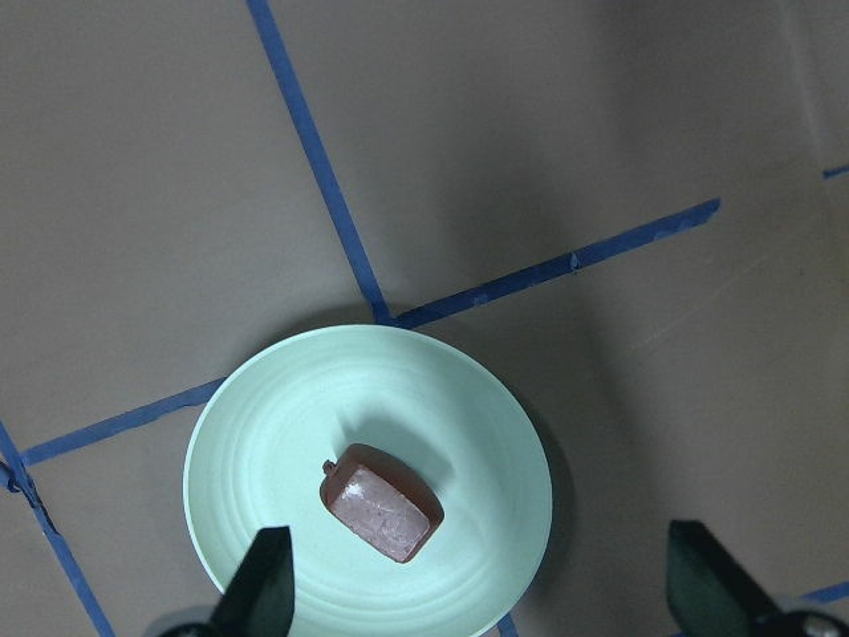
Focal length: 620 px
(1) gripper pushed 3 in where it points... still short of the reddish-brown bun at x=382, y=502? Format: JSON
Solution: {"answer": true}
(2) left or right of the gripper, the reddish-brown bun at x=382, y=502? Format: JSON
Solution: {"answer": "left"}
